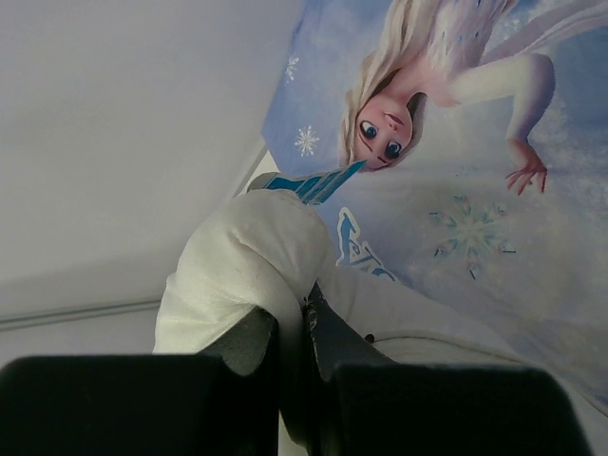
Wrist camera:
depth of the spot at pixel [0, 165]
In cm, please. A rough figure will do. Spell it out. -> fifty-three centimetres
depth check: the spot at pixel [47, 209] beyond the spot at pixel [504, 21]? -> yes
Can you see whether the spot at pixel [539, 72] or the spot at pixel [32, 66] is farther from the camera? -> the spot at pixel [32, 66]
